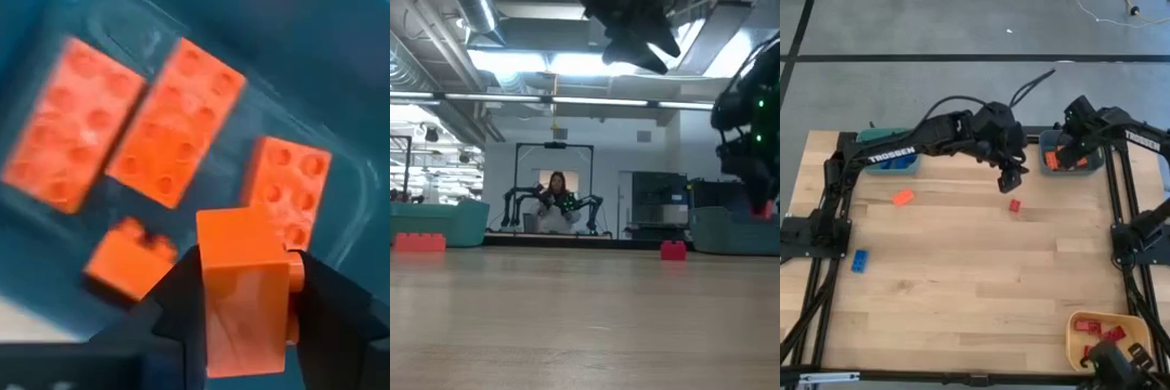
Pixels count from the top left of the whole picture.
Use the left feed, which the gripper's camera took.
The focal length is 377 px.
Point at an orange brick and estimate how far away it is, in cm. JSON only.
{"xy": [242, 288], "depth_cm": 8.5}
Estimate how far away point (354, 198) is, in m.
0.20
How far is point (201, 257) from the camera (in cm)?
8.8
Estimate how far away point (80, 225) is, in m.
0.18
